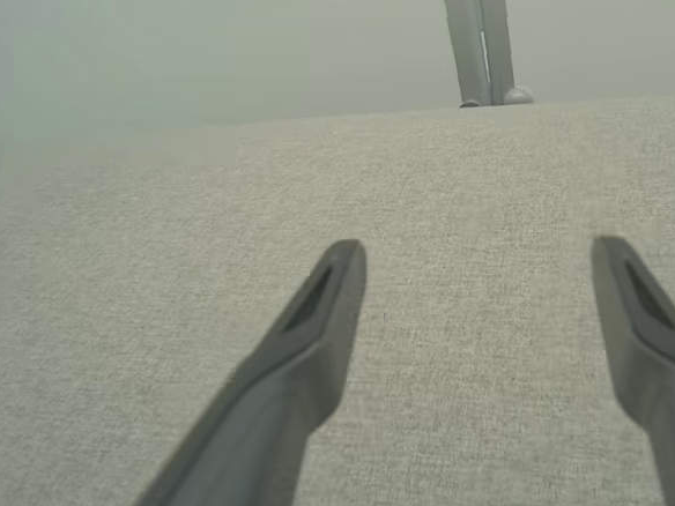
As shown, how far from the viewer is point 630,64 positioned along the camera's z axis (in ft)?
2.04

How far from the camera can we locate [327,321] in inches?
3.46

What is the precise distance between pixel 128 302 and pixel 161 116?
67.5 centimetres

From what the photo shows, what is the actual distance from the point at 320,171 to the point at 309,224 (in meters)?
0.06

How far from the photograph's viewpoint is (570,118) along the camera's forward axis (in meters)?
0.36

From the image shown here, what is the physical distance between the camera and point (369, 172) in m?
0.36

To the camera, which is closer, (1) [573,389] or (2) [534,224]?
(1) [573,389]

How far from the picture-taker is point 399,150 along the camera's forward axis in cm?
37.6

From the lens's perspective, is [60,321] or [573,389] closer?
[573,389]

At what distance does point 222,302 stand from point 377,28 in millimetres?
530

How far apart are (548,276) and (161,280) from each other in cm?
19.8

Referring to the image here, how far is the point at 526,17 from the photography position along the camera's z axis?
2.102ft

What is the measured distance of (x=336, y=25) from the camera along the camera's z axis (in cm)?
72.8

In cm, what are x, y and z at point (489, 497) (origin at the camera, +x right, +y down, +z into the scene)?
(4.8, 7.7, 17.9)

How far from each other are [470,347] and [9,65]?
3.242 feet

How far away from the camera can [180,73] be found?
0.86 metres

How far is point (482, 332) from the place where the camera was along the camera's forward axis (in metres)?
0.23

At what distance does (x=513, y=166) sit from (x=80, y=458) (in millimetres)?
246

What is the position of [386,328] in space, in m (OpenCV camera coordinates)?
(0.021, 0.032, 0.244)

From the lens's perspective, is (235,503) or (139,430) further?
(139,430)

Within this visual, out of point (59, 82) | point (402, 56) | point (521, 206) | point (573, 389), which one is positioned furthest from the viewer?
point (59, 82)

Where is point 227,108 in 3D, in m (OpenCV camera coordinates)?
(-0.158, -0.213, 0.870)

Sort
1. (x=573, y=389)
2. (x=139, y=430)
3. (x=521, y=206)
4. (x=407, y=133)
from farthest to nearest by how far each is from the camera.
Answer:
(x=407, y=133), (x=521, y=206), (x=139, y=430), (x=573, y=389)
